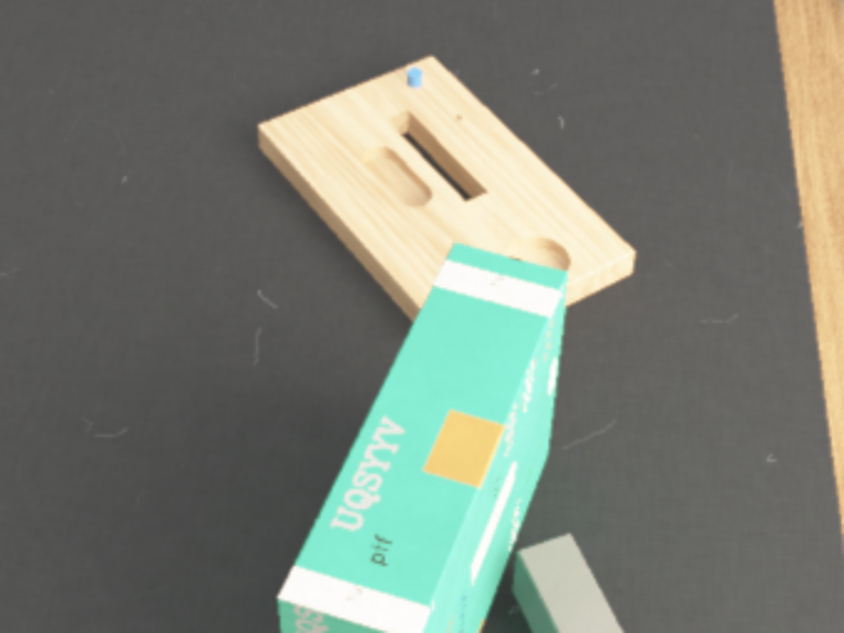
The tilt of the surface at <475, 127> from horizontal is 1°.
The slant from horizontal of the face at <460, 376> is 0°.
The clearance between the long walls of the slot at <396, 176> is 2 cm.
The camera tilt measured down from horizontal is 48°.
